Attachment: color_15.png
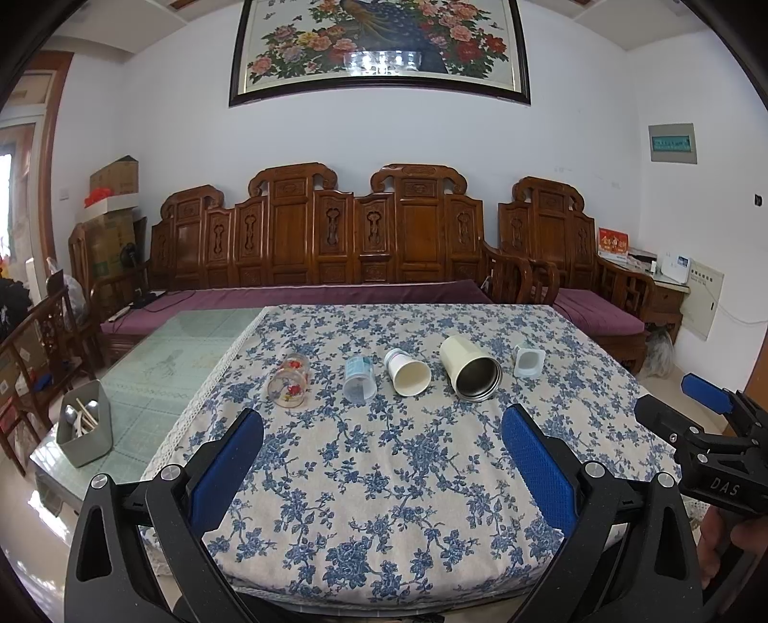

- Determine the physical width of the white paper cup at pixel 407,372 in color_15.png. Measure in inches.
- Approximately 3.6 in
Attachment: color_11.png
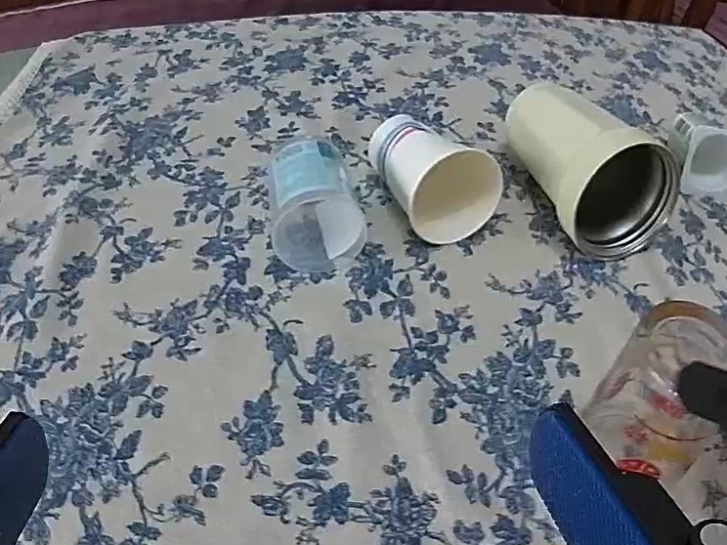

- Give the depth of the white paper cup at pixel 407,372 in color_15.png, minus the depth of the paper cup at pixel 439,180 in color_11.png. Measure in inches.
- 5.5 in
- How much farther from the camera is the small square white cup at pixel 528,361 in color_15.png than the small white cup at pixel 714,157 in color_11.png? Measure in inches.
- 5.9 in
